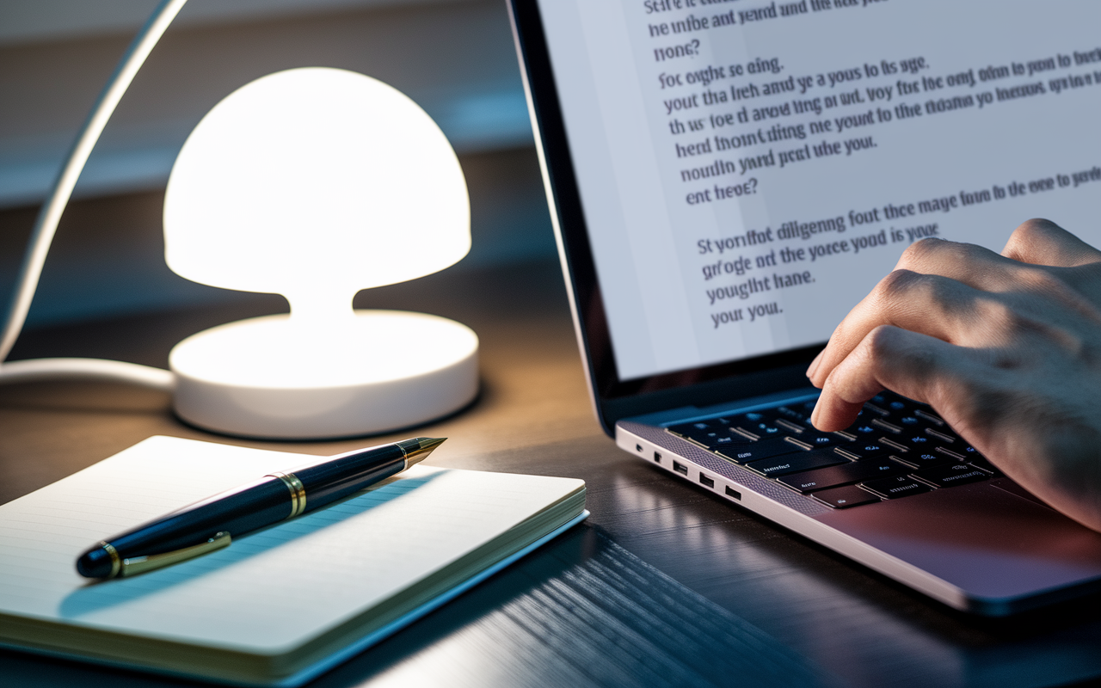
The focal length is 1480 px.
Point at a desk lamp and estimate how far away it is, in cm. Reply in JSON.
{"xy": [316, 248], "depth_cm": 63.9}
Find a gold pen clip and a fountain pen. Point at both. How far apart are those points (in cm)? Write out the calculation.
Gold pen clip: at (172, 556), depth ~ 48.2 cm
Fountain pen: at (248, 510), depth ~ 50.1 cm
Difference across the image ~ 2.5 cm
Depth difference = 50.1 - 48.2 = 1.9 cm
Total distance = sqrt(difference across the image**2 + depth difference**2) = sqrt(2.5**2 + 1.9**2) = 3.1 cm
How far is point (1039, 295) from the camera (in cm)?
54.5
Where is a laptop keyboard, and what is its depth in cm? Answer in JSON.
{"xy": [846, 455], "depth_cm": 56.3}
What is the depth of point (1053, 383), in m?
0.508
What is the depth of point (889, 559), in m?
0.480
